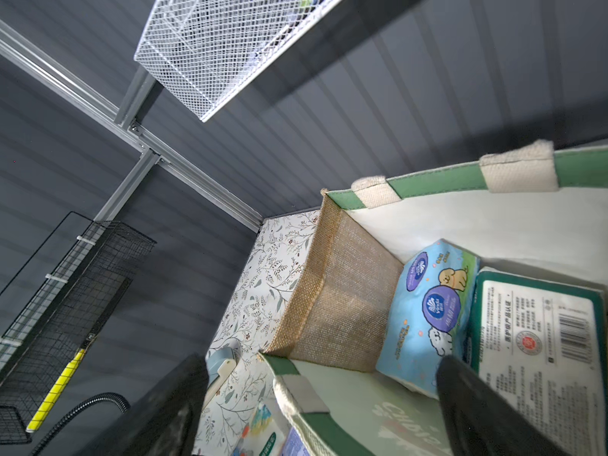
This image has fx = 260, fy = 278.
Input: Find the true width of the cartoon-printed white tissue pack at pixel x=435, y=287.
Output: About 78mm
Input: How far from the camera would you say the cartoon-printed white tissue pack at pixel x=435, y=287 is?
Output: About 250mm
